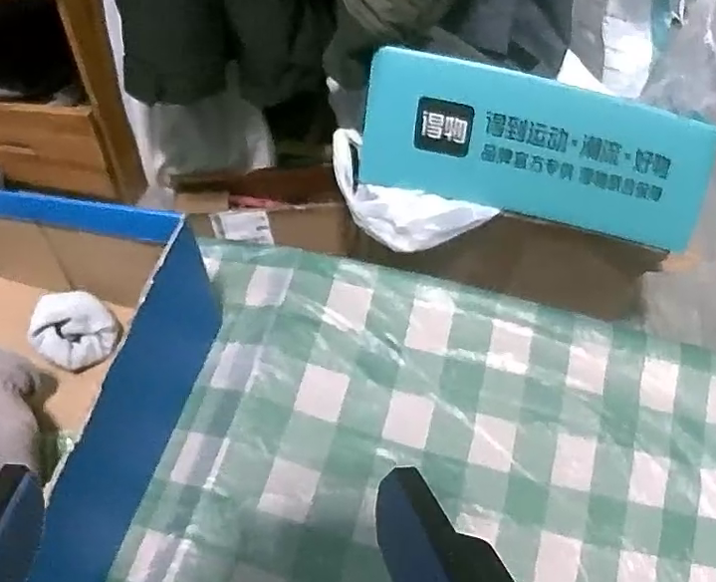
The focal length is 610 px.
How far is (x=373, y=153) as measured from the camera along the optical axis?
0.580 meters

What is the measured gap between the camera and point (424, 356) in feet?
1.399

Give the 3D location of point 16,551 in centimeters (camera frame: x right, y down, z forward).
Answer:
(-5.7, 4.5, 8.6)

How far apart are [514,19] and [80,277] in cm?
45.0

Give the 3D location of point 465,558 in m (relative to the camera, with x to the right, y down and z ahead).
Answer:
(0.019, 0.041, 0.090)

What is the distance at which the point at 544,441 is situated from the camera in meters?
0.397

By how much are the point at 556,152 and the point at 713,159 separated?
168 millimetres

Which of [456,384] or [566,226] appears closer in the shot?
[456,384]

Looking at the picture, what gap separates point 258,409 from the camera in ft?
1.266

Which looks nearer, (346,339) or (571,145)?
(346,339)

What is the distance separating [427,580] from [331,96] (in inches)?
27.24

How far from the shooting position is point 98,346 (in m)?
0.404

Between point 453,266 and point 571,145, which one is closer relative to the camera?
point 571,145

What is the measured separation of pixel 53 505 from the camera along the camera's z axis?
0.242 meters

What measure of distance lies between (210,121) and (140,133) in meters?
0.109

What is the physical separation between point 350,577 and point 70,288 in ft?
0.989

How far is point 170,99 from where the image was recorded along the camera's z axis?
2.068ft

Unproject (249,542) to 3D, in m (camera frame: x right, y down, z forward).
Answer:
(-0.059, 0.148, 0.337)

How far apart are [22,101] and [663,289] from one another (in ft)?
3.957

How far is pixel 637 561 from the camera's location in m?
0.353

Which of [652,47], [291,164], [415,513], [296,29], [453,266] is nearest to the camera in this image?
[415,513]

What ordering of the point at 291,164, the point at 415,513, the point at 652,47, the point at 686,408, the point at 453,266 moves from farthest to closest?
the point at 291,164 > the point at 453,266 > the point at 652,47 > the point at 686,408 > the point at 415,513

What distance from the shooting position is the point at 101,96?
82.8cm
